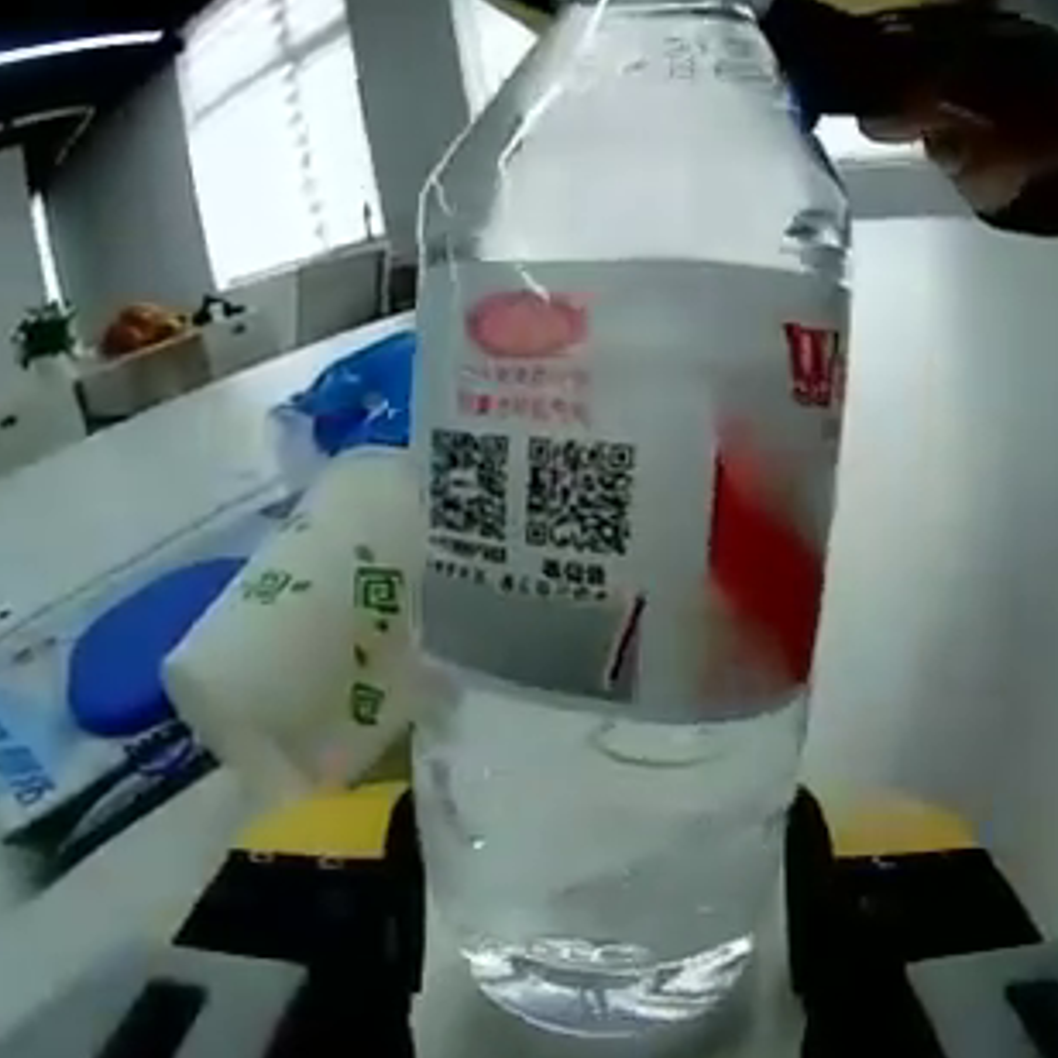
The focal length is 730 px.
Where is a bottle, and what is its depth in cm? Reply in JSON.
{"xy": [630, 324], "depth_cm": 7.5}
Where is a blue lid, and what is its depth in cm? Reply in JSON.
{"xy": [121, 650], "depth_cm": 20.4}
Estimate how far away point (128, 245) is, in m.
4.098
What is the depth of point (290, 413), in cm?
38.2
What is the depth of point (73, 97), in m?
3.461
